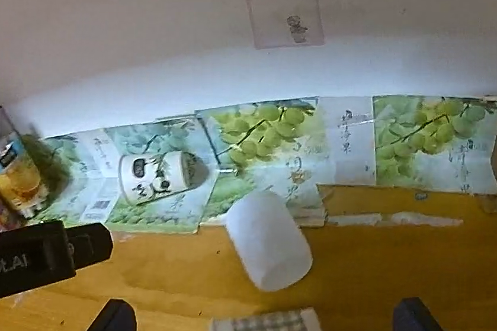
### A scan reads the image's pixels row by row starting from the top. Which does it reach first, the white cup or the panda mug?
the panda mug

### To push the white cup away from the panda mug, which side of the white cup does my hand go on, right or left, from the camera's view?
left

### If we cropped this photo down to only its left half, would the panda mug still be in it?
yes

### If the photo were flipped upside down, which of the panda mug or the white cup would end up nearer the top edge?
the white cup

